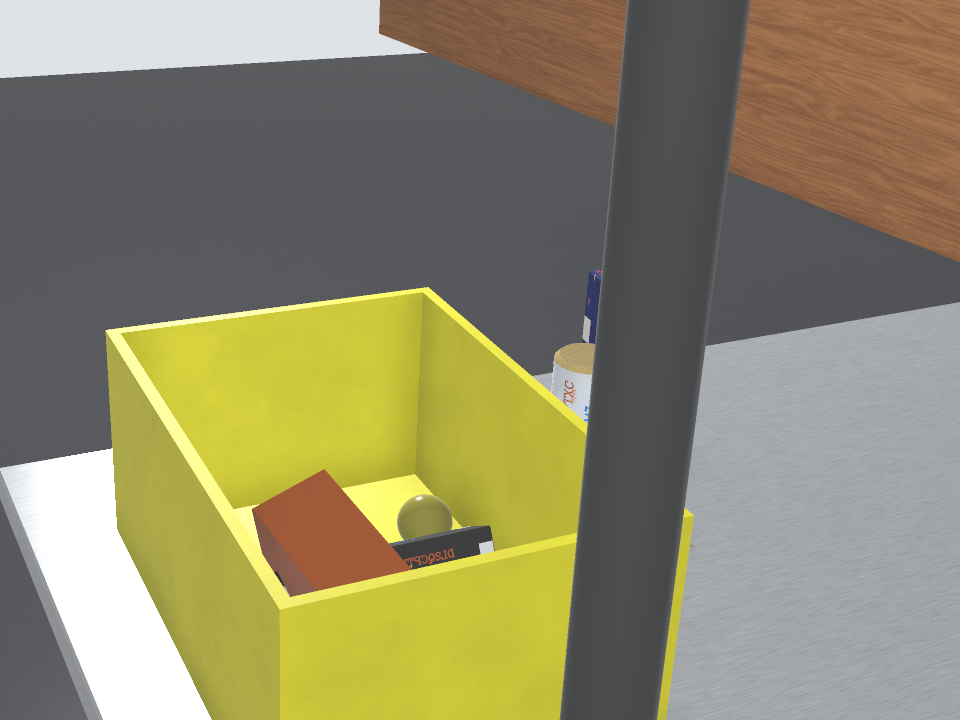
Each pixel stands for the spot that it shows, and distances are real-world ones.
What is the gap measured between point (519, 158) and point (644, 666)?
13.828ft

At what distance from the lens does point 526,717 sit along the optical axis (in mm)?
867

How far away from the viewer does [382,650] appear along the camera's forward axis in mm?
794

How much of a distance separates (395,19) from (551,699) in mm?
5585

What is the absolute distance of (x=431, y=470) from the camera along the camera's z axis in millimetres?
1192

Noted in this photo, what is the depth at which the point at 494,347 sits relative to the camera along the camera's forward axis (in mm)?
1066

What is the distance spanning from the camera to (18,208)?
4.04 metres

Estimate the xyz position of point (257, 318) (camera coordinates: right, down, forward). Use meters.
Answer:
(-0.169, -0.032, 1.098)

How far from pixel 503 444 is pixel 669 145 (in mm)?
576

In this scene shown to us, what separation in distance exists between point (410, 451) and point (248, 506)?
0.472 ft

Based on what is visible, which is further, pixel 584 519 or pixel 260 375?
pixel 260 375

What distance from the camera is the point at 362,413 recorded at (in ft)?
3.86

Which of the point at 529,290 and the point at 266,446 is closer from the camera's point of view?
the point at 266,446

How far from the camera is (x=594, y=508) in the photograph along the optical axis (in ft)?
1.89

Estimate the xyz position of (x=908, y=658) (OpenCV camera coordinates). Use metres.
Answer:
(0.306, 0.213, 1.031)

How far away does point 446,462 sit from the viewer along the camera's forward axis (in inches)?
45.75

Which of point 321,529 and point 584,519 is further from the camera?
point 321,529

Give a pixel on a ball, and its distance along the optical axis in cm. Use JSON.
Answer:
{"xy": [423, 517], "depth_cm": 109.5}
